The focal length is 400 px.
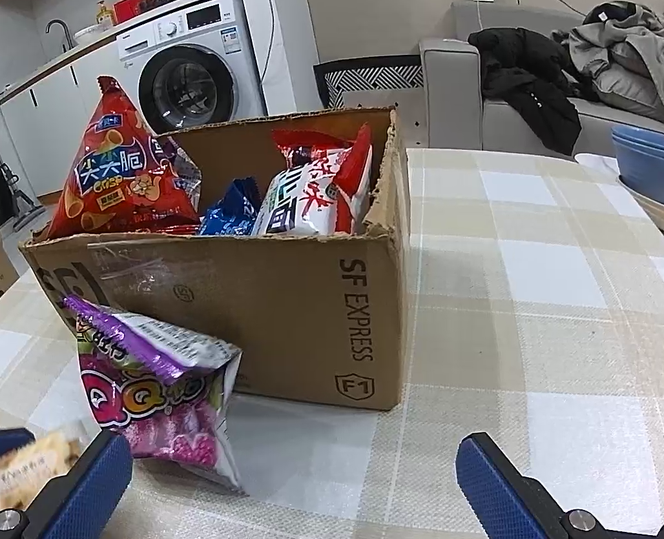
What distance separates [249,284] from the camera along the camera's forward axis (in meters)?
0.163

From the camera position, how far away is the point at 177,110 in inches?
73.01

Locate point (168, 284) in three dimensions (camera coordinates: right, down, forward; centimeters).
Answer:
(-7.6, 0.6, 17.4)

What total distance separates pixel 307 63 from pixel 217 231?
207.6 centimetres

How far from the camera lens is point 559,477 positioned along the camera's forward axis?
156 mm

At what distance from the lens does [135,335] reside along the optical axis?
15.5 centimetres

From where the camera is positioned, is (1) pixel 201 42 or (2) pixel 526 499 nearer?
(2) pixel 526 499

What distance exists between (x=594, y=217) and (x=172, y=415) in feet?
1.396

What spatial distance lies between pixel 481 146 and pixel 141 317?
4.980ft

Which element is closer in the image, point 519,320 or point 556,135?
point 519,320

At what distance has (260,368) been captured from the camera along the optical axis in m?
0.198

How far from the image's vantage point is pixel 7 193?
218.3 cm

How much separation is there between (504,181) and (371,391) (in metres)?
0.347

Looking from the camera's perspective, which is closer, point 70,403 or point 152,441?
point 152,441

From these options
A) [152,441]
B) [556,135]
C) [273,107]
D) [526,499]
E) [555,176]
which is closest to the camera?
[526,499]

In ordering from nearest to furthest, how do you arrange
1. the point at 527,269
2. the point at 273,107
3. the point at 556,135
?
the point at 527,269, the point at 556,135, the point at 273,107

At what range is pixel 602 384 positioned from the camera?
0.197 meters

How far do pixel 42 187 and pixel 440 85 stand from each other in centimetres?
269.0

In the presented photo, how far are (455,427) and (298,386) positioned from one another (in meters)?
0.087

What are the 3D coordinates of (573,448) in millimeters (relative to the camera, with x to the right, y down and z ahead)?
(132, 89, 168)

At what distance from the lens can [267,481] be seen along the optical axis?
175 millimetres

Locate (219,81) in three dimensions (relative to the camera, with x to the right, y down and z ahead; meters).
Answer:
(-0.502, -0.905, 1.674)

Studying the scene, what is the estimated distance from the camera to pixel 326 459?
18.4 cm
